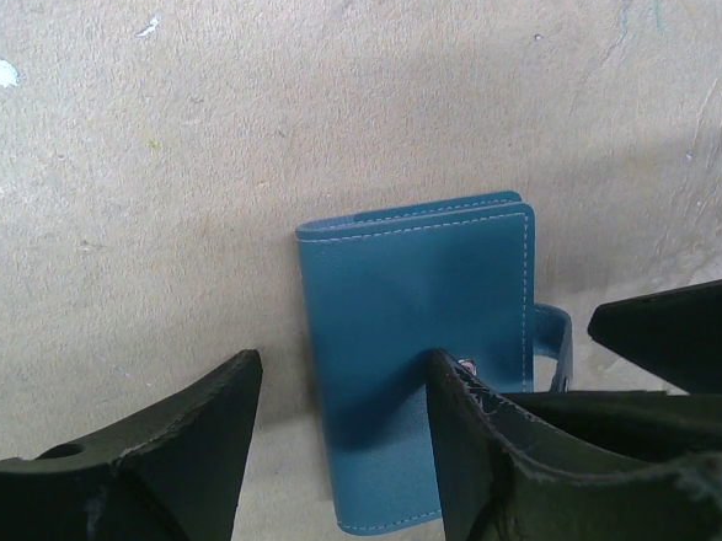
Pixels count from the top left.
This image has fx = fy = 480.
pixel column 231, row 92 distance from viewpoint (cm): 13.5
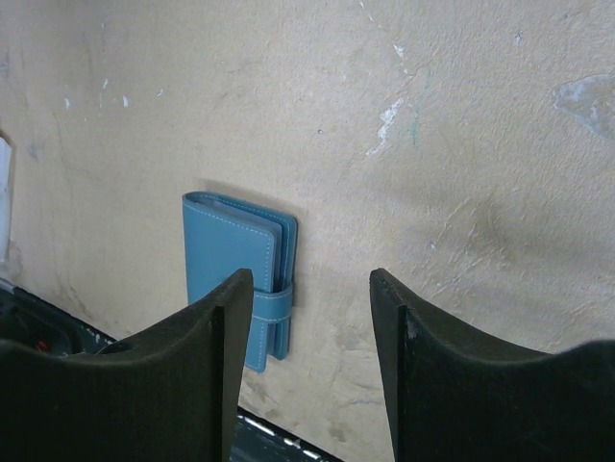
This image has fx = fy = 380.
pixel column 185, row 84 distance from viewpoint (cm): 22.5
